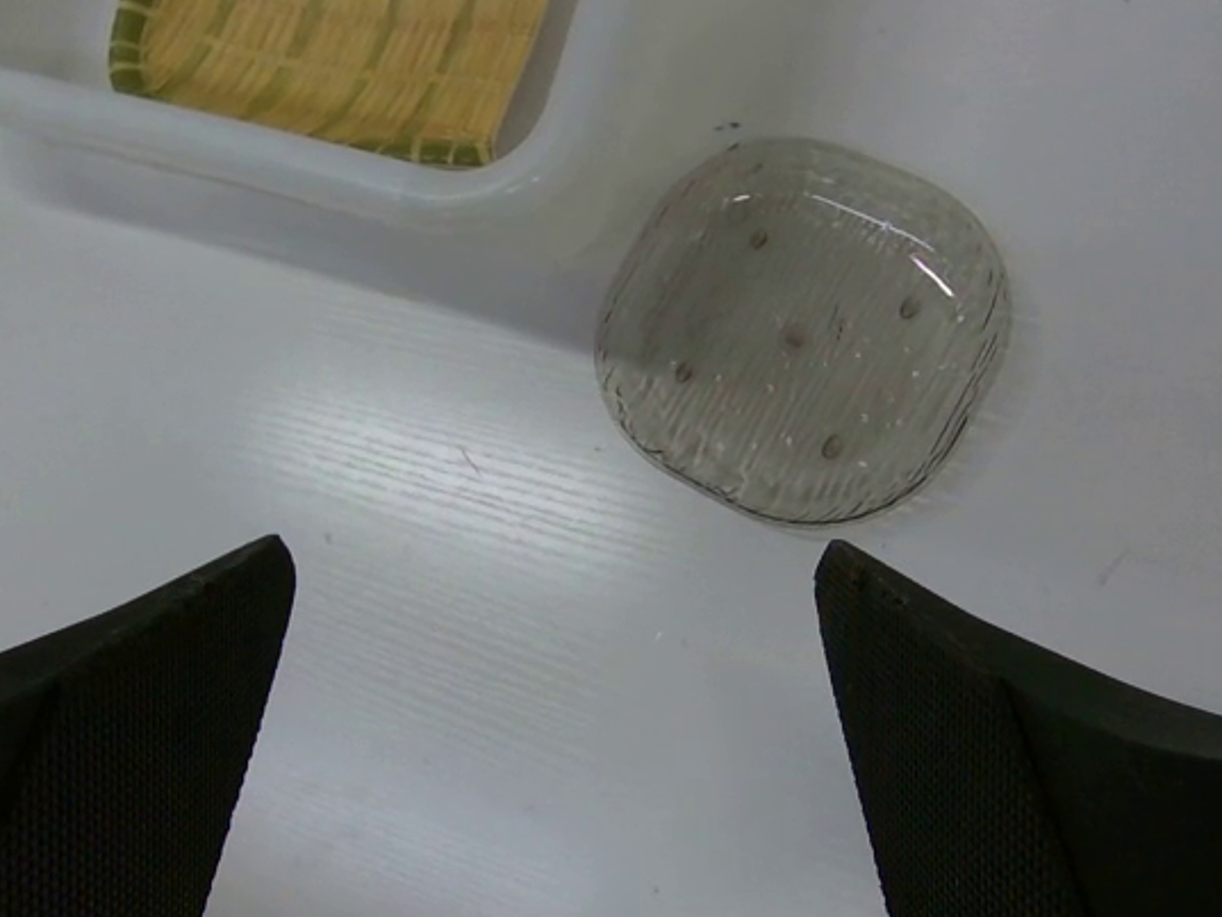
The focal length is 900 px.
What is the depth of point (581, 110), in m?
0.254
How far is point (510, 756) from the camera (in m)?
0.351
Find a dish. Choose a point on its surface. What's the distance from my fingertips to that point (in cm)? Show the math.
Where the fingertips would meet: pixel (551, 559), depth ≈ 14.9 cm
Dish: pixel (804, 326), depth ≈ 35.1 cm
Forward = object depth − fingertip depth = 35.1 − 14.9 = 20.2 cm
Right of the fingertips ≈ 9.1 cm
Down from the fingertips ≈ -6.5 cm
Straight-line distance = √(forward² + right² + down²) = √(20.2² + 9.1² + (-6.5)²) = 23.1 cm
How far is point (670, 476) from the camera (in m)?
0.355
